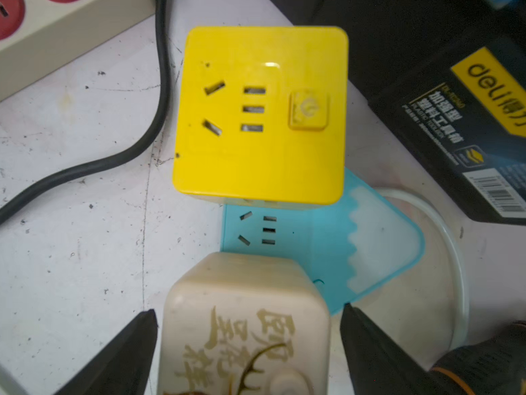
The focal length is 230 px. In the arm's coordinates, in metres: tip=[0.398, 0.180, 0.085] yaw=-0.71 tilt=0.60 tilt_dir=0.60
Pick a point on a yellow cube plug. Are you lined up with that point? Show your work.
Yellow cube plug: at (262, 114)
Where the gripper would land if it went straight down: (247, 322)
Gap right in the picture ~ 0.000 m
Gap up in the picture ~ 0.074 m
Picture right, in the arm's axes = (cos(yaw), sin(yaw)) = (cos(-0.71), sin(-0.71)) = (0.758, -0.652)
Picture up, in the arm's axes = (-sin(yaw), cos(yaw)) = (0.652, 0.758)
Move = gap right * picture right + gap up * picture up = 0.000 * (0.758, -0.652) + 0.074 * (0.652, 0.758) = (0.048, 0.056) m
Target = tip + move = (0.398, 0.180) + (0.048, 0.056) = (0.446, 0.236) m
Distance to move = sqrt(0.048**2 + 0.056**2) = 0.074 m
Lined up (within 0.02 m)? 0.074 >= 0.02, so no
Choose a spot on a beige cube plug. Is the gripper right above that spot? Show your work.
Beige cube plug: at (241, 328)
Where the gripper would land if it went straight down: (247, 322)
Gap right in the picture ~ -0.007 m
Gap up in the picture ~ 0.008 m (as if seen from straight overhead; perspective puts the point's pixel below the landing spot)
Picture right, in the arm's axes = (cos(yaw), sin(yaw)) = (cos(-0.71), sin(-0.71)) = (0.758, -0.652)
Picture up, in the arm's axes = (-sin(yaw), cos(yaw)) = (0.652, 0.758)
Move = gap right * picture right + gap up * picture up = -0.007 * (0.758, -0.652) + 0.008 * (0.652, 0.758) = (0.000, 0.011) m
Target = tip + move = (0.398, 0.180) + (0.000, 0.011) = (0.398, 0.191) m
Distance to move = sqrt(0.000**2 + 0.011**2) = 0.011 m
Lined up (within 0.02 m)? 0.011 < 0.02, so yes
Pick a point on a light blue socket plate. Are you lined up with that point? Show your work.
Light blue socket plate: at (311, 233)
Where the gripper would land if it went straight down: (247, 322)
Gap right in the picture ~ 0.041 m
Gap up in the picture ~ 0.032 m
Picture right, in the arm's axes = (cos(yaw), sin(yaw)) = (cos(-0.71), sin(-0.71)) = (0.758, -0.652)
Picture up, in the arm's axes = (-sin(yaw), cos(yaw)) = (0.652, 0.758)
Move = gap right * picture right + gap up * picture up = 0.041 * (0.758, -0.652) + 0.032 * (0.652, 0.758) = (0.052, -0.002) m
Target = tip + move = (0.398, 0.180) + (0.052, -0.002) = (0.450, 0.178) m
Distance to move = sqrt(0.052**2 + (-0.002)**2) = 0.052 m
Lined up (within 0.02 m)? 0.052 >= 0.02, so no
